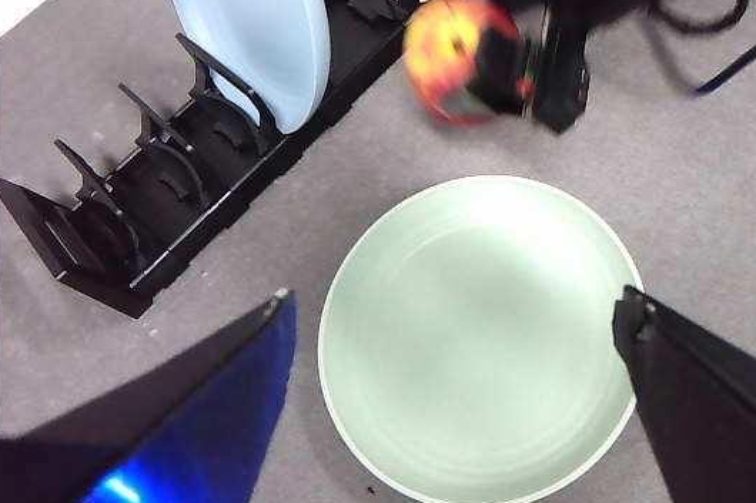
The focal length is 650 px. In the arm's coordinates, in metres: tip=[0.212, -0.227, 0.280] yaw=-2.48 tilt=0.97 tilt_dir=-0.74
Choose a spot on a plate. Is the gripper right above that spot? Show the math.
Plate: at (478, 388)
Spot straight below the gripper: (581, 500)
Offset right in the picture ≈ -0.055 m
Offset up in the picture ≈ 0.062 m
Picture right, in the arm's axes = (cos(yaw), sin(yaw)) = (cos(-2.48), sin(-2.48)) = (-0.789, -0.614)
Picture up, in the arm's axes = (-sin(yaw), cos(yaw)) = (0.614, -0.789)
Move = offset right · picture right + offset up · picture up = -0.055 · (-0.789, -0.614) + 0.062 · (0.614, -0.789) = (0.081, -0.015) m
New position = tip + move = (0.212, -0.227) + (0.081, -0.015) = (0.293, -0.242) m
Distance to move = √(0.081² + (-0.015)²) = 0.082 m
Lined up (within 0.02 m)? 0.082 ≥ 0.02, so no
